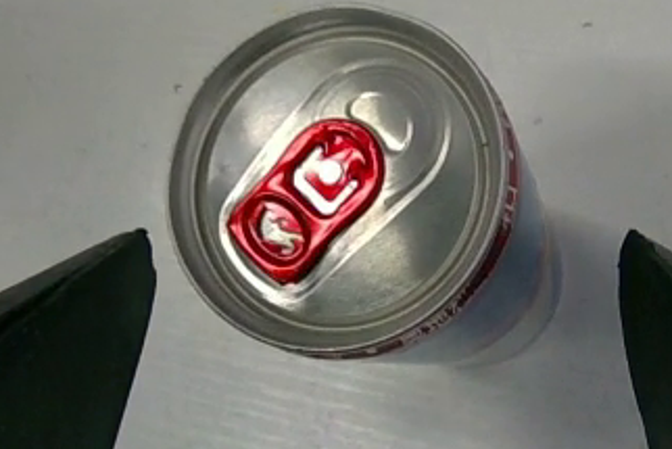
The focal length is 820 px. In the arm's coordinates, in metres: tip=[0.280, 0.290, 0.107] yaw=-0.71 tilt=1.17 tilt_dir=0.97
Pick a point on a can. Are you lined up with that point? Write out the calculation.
Can: pixel (360, 218)
Going straight down, the gripper lands at: (382, 258)
Offset right in the image ≈ 0.007 m, ignoring height (the point only appears left of the landing spot because of the viewpoint)
Offset up in the image ≈ 0.001 m
Image right, in the arm's axes = (cos(yaw), sin(yaw)) = (cos(-0.71), sin(-0.71)) = (0.758, -0.652)
Image up, in the arm's axes = (-sin(yaw), cos(yaw)) = (0.652, 0.758)
Move = offset right * image right + offset up * image up = 0.007 * (0.758, -0.652) + 0.001 * (0.652, 0.758) = (0.006, -0.004) m
Goal = tip + move = (0.280, 0.290) + (0.006, -0.004) = (0.286, 0.286) m
Distance to move = sqrt(0.006^2 + (-0.004)^2) = 0.007 m
Lined up (within 0.02 m)? 0.007 < 0.02, so yes
